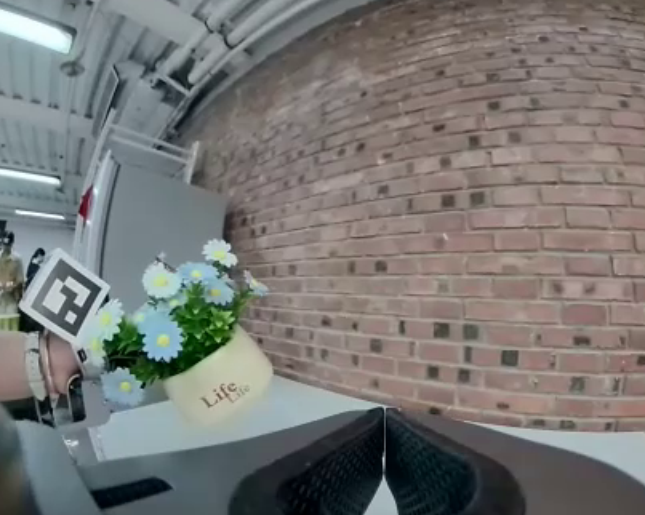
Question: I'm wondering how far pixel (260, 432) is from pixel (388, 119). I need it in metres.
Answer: around 0.982 m

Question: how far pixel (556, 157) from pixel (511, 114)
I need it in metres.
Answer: around 0.182 m

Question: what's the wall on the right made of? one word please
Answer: brick

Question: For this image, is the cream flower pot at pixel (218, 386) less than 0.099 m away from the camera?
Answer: no

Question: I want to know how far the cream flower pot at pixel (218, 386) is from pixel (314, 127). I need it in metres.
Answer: around 1.003 m

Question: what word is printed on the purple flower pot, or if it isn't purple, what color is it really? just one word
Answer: cream

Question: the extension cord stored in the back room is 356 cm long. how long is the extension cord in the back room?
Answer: 356 cm

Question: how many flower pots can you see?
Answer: there is one flower pot.

